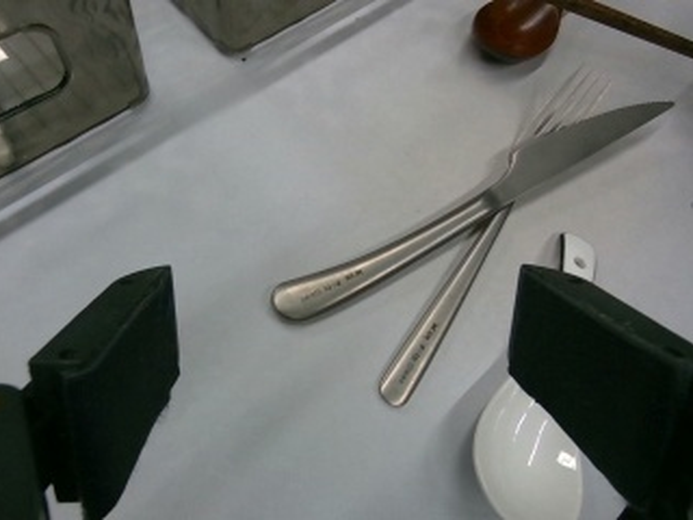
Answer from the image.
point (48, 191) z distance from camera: 7 inches.
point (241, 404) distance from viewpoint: 7 inches.
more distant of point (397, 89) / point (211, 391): Point (397, 89).
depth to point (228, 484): 6 inches.
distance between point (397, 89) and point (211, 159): 4 inches.
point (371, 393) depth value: 7 inches.
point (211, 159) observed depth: 8 inches.
